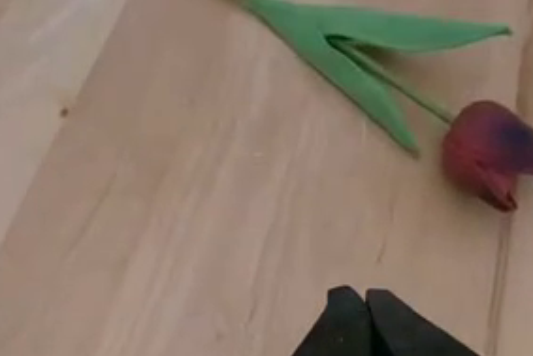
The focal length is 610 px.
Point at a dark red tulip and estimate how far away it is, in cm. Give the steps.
Position in the image: (501, 153)
Edge pixels: (472, 194), (526, 124)
Apparent span = sqrt((526 - 472)**2 + (194 - 124)**2) = 88 px
Physical span ~ 3.5 cm
Distance = focal length * physical span / apparent span = 610 * 3.5 / 88 = 24.3 cm
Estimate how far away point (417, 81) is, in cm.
28.7
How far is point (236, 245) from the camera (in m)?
0.24
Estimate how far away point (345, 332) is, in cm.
8.5
